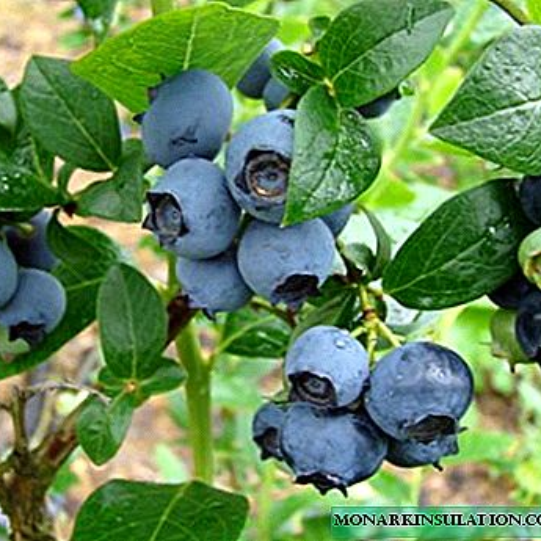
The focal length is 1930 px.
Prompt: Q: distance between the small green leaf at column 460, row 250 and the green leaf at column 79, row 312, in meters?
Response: 0.105 m.

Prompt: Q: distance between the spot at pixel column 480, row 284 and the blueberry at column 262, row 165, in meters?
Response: 0.041 m.

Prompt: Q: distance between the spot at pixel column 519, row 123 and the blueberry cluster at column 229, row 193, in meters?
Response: 0.046 m.

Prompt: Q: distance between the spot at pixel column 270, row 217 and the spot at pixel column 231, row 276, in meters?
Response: 0.017 m.

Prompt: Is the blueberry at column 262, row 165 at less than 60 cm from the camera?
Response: Yes.

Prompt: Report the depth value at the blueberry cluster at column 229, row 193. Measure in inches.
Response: 11.7 in.

